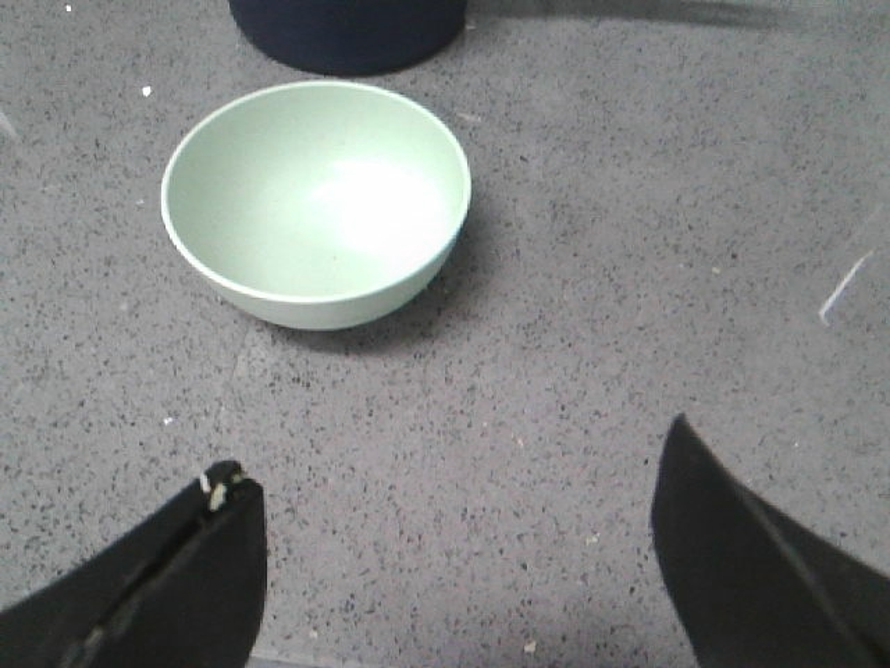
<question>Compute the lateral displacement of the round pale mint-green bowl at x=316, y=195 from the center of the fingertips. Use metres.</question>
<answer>0.071 to the left</answer>
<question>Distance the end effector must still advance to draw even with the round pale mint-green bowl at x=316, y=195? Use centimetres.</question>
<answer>26.7</answer>
